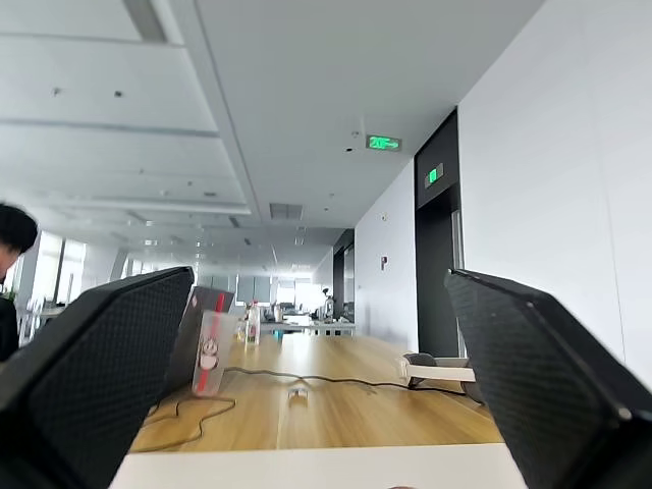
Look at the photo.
Q1. Is the point at (x=196, y=381) at less than 30 cm from the camera?
A1. no

Q2. 2 cm: is the point at (x=21, y=460) farther than that from the camera?
A2. yes

Q3. distance from camera to the point at (x=474, y=290) (centimeters)?
A3. 8.0

Q4. Say which is more distant from the camera: the point at (x=214, y=412) or the point at (x=174, y=441).
A4. point at (x=214, y=412)

Q5. How far is the point at (x=441, y=444) from me, looking through this camera (centimeters)?
A5. 45.2

Q6. Work out how far the point at (x=21, y=460) is from the point at (x=441, y=444). Measure in centimeters.
A6. 51.8

Q7. Need depth of the point at (x=156, y=303) from the camera. Measure in centimeters.
A7. 7.6

